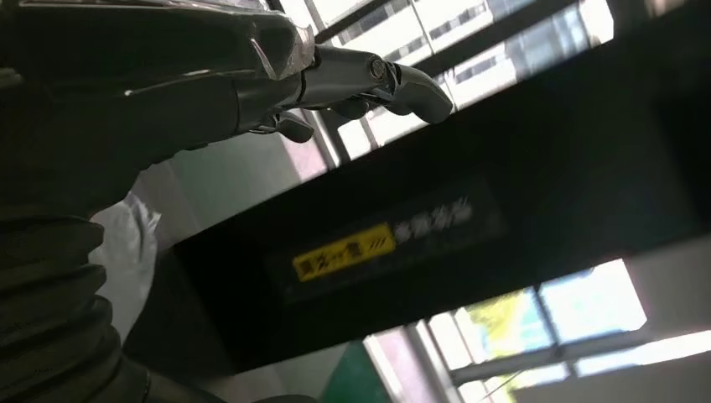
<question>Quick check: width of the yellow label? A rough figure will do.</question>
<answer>1 inch</answer>
